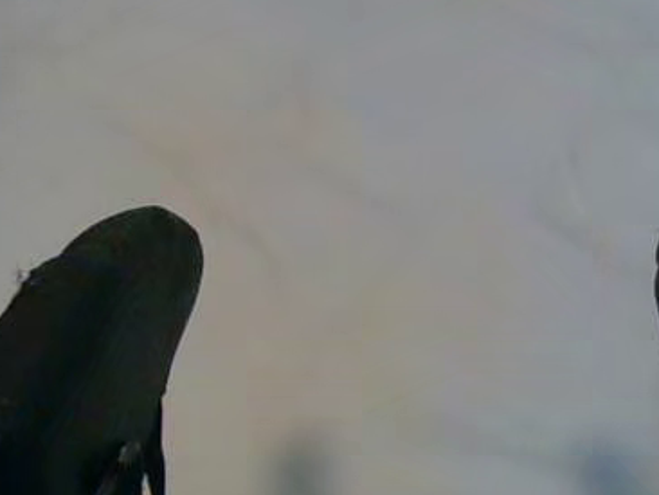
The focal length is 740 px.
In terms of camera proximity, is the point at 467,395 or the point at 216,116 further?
the point at 216,116

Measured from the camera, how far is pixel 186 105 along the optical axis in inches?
12.25

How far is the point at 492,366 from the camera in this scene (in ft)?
0.721

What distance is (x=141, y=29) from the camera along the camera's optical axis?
13.69 inches

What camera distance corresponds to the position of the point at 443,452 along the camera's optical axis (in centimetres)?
20.9

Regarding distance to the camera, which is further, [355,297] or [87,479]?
[355,297]

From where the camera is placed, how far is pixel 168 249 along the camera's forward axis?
0.093 metres

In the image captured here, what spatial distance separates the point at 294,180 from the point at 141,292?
0.194 meters

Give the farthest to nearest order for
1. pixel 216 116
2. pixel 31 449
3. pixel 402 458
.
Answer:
pixel 216 116 → pixel 402 458 → pixel 31 449

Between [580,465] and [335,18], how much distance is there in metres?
0.213

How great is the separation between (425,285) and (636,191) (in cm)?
7.9

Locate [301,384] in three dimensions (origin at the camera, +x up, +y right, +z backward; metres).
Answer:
(-0.041, -0.008, -0.229)

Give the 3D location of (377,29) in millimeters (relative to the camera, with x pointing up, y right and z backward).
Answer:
(94, 21, -315)

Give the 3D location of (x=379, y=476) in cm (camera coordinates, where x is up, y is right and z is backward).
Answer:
(-6.3, 1.4, -20.9)

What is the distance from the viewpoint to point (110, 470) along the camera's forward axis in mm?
76

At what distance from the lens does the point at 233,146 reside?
29.2 cm

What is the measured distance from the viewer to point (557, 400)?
0.210 metres

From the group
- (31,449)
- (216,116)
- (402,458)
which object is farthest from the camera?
(216,116)

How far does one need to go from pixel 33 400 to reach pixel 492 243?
7.68 inches

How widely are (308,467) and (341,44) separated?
0.590 ft

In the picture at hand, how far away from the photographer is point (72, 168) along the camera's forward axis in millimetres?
303

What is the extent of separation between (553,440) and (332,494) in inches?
2.48

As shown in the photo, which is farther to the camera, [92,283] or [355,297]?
[355,297]
